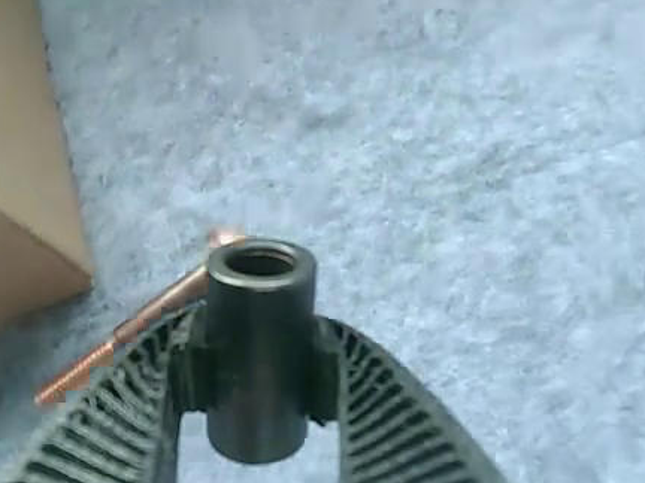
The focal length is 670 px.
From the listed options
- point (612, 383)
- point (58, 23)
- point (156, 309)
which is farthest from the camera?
point (58, 23)

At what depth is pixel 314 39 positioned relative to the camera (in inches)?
8.91

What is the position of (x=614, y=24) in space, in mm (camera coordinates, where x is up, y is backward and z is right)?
(65, -201, 87)

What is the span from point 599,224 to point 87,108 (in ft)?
0.572

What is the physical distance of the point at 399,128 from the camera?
204 millimetres

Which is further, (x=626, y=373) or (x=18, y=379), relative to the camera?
(x=18, y=379)

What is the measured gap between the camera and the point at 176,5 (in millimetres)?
250

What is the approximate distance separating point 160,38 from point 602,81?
0.152 m

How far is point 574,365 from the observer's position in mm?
166

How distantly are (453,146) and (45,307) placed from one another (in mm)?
133

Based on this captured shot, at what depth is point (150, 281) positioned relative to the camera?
203 millimetres

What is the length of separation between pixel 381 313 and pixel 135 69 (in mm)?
132

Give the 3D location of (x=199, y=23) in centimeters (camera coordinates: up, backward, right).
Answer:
(8.1, -24.3, -4.6)

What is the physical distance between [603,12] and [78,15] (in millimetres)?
193

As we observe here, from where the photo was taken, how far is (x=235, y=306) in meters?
0.107

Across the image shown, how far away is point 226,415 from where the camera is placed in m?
0.115

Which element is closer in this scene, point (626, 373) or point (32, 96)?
point (626, 373)

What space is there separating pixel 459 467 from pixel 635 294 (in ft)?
0.333

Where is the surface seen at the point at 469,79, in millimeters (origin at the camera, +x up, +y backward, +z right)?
(50, -205, 45)

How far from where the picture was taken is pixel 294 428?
0.385 ft

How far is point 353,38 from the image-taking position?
0.223 m

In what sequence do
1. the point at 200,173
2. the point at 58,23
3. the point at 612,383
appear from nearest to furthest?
the point at 612,383
the point at 200,173
the point at 58,23
